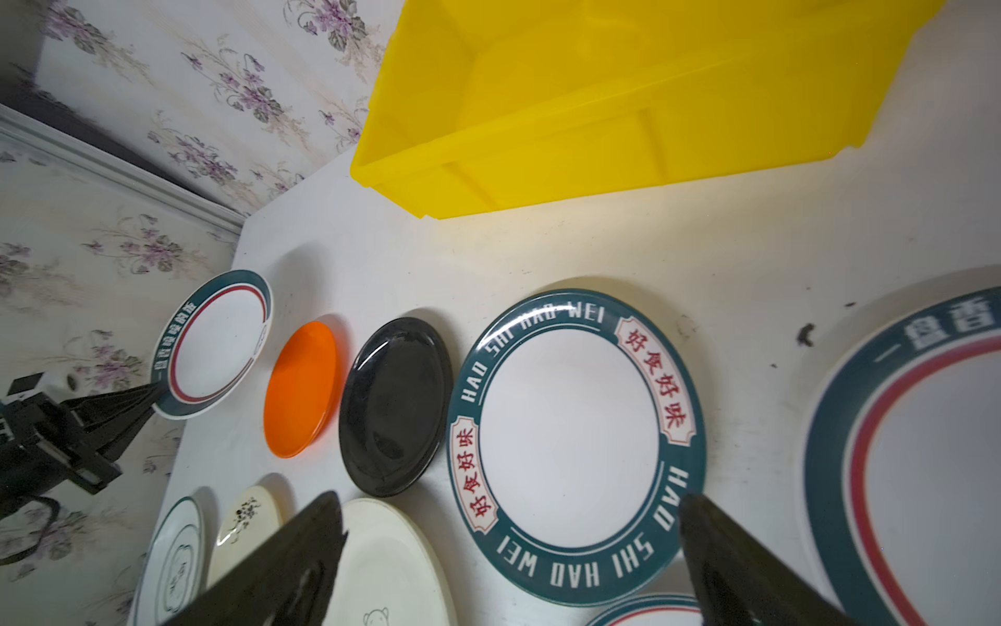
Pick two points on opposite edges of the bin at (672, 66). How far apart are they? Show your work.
Physical size ≈ 36.0 cm
Opposite edges: (369, 109), (877, 109)
Size in pixels = 877 - 369 = 508 px
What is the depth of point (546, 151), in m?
0.237
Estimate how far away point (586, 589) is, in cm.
19.5
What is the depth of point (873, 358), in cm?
15.9
